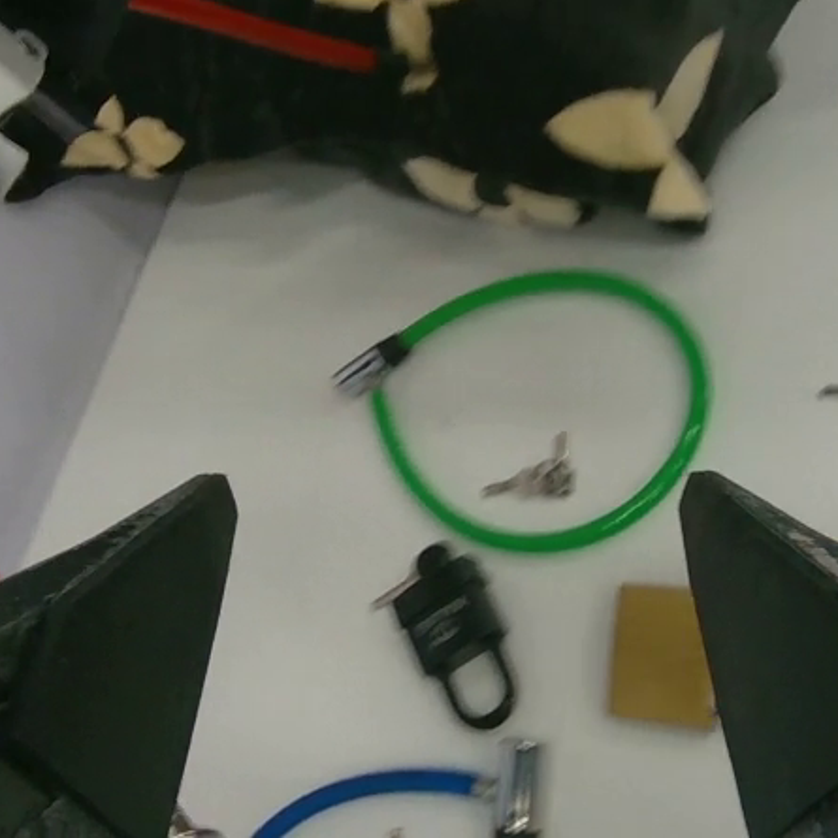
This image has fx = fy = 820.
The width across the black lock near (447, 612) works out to 5.1 centimeters.
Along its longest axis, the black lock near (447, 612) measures 10.7 centimeters.
